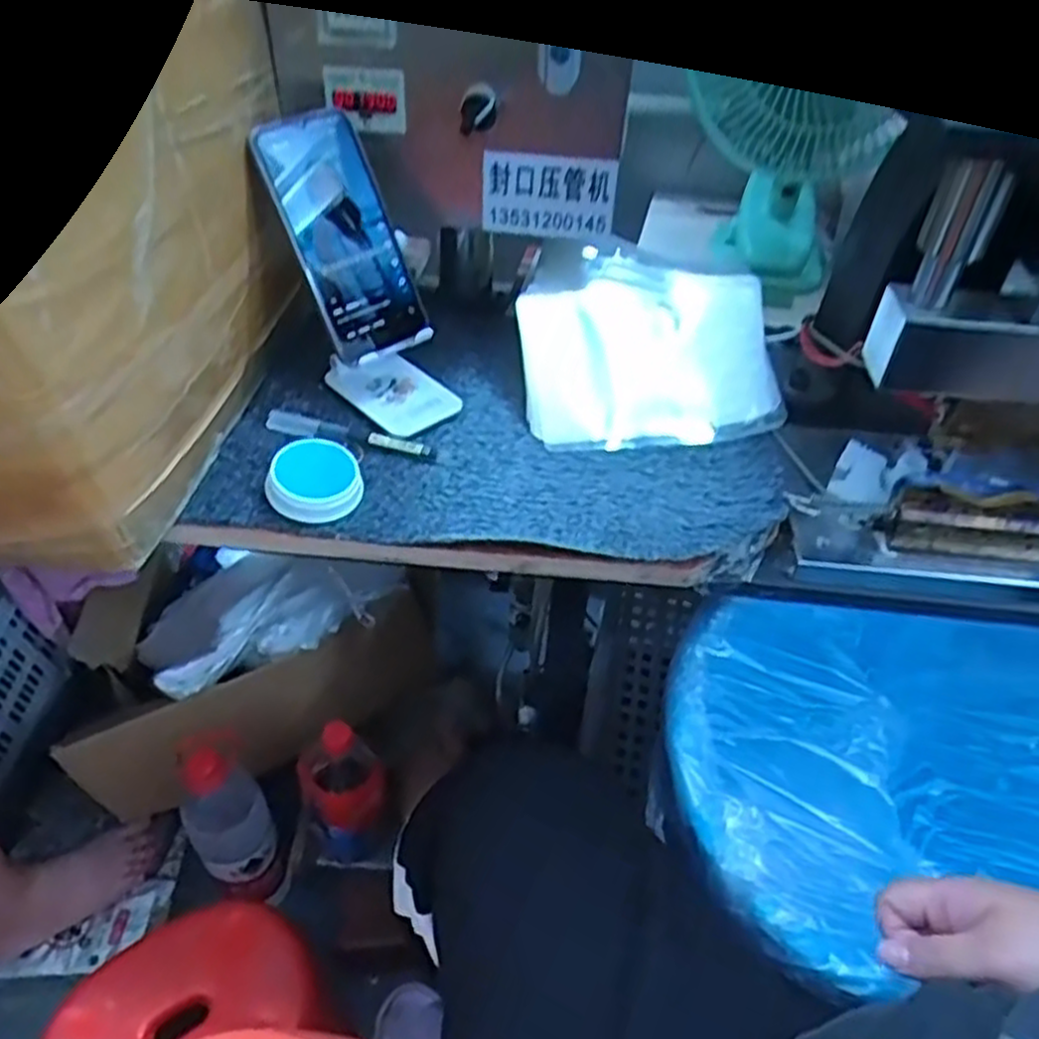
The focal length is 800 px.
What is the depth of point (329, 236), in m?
0.581
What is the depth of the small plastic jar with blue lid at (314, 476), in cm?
55.1
